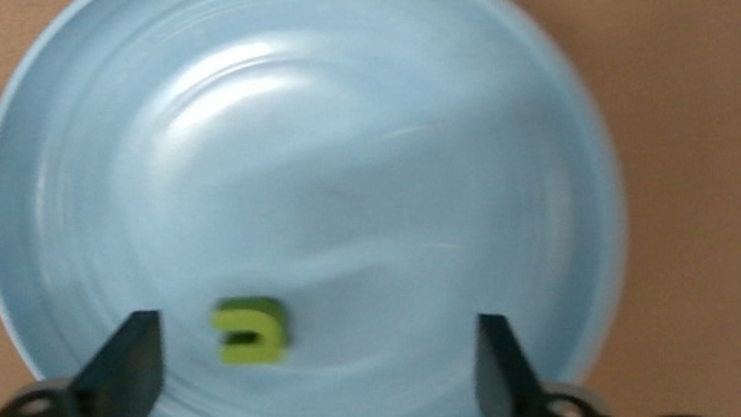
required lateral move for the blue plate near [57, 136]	Left
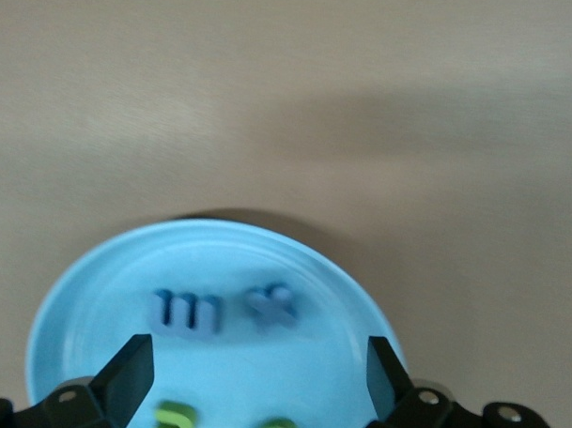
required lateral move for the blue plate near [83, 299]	Left
